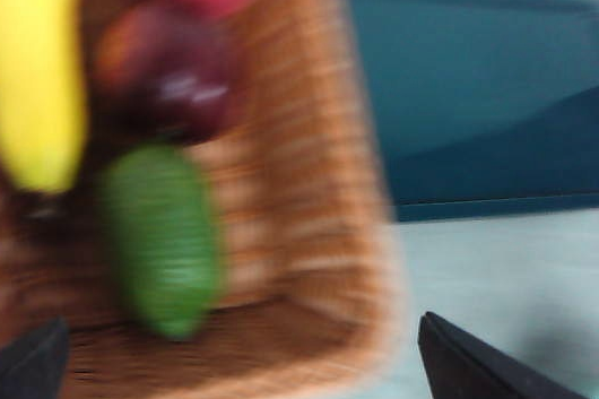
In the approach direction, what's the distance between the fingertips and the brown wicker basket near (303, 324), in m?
~0.102 m
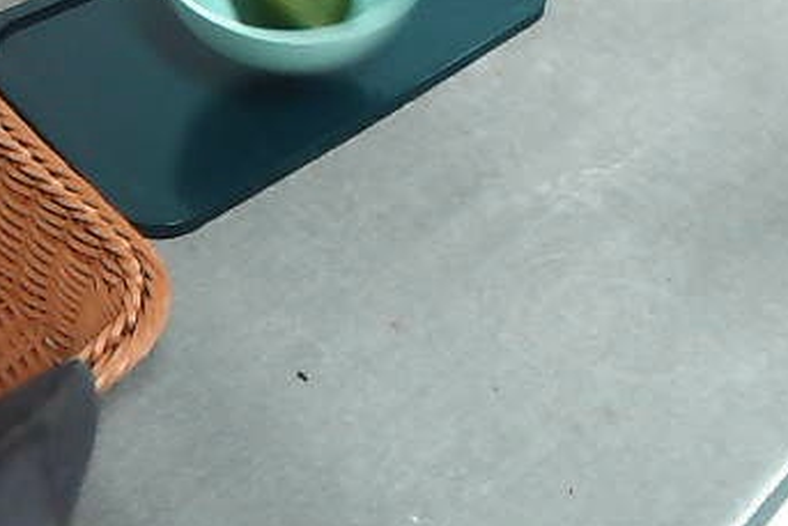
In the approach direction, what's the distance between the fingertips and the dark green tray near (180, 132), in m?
~0.351 m
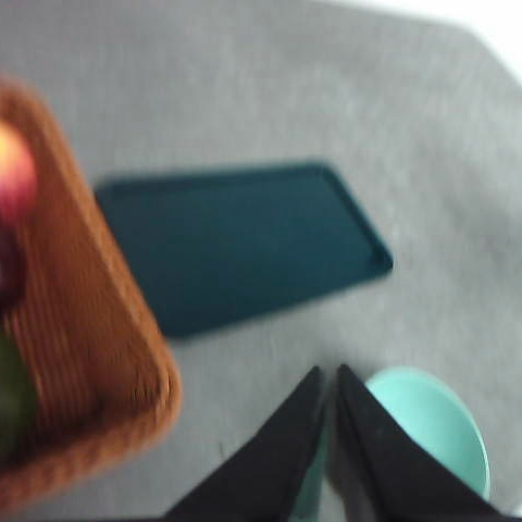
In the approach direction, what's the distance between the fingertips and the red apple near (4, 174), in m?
~0.207 m
